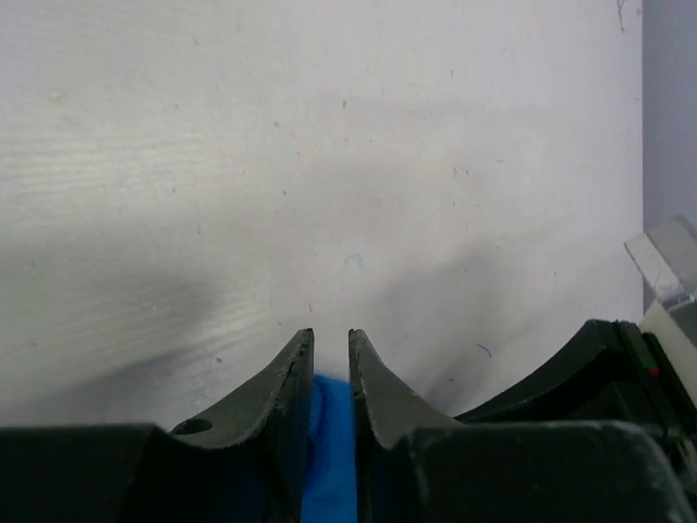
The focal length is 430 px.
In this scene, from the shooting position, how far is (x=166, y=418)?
6.41 inches

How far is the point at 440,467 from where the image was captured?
0.103 ft

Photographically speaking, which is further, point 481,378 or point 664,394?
point 481,378

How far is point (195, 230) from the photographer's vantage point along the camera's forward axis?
6.60 inches

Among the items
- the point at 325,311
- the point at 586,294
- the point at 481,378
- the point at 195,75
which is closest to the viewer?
the point at 195,75

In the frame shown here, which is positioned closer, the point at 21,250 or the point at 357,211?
the point at 21,250

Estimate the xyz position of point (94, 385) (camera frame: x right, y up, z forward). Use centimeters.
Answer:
(-9.1, -4.2, 14.6)

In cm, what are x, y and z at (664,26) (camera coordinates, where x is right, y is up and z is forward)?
(42.7, 32.9, 58.1)

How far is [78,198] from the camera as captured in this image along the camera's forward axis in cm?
14.1

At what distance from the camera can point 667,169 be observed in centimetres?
61.7

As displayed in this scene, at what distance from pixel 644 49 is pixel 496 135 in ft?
1.546

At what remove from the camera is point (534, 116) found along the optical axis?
0.360 meters

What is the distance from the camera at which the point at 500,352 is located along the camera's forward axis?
0.338 meters

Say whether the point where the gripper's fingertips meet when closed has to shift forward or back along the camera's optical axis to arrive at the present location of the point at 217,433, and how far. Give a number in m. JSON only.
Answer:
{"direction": "back", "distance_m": 0.082}

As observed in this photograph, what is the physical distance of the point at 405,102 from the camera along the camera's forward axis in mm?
249

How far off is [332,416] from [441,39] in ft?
0.774

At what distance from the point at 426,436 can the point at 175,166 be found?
15.7 centimetres

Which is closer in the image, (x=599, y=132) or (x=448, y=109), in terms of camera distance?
(x=448, y=109)

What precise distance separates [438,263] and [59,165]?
207mm

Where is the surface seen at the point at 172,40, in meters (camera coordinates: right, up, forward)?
(-0.069, 0.085, 0.159)

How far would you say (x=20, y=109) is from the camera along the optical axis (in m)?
0.129

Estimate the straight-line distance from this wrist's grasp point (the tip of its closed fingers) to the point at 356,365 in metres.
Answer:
0.042

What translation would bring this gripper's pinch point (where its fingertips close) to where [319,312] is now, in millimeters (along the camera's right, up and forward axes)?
(-10, 1, 64)

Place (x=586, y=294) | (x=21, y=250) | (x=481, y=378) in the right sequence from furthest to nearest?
(x=586, y=294), (x=481, y=378), (x=21, y=250)

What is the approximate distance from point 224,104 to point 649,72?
677 mm

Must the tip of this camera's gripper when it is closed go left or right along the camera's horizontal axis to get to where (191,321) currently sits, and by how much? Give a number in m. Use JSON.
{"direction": "left", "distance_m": 0.057}

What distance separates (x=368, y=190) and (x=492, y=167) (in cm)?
13.3
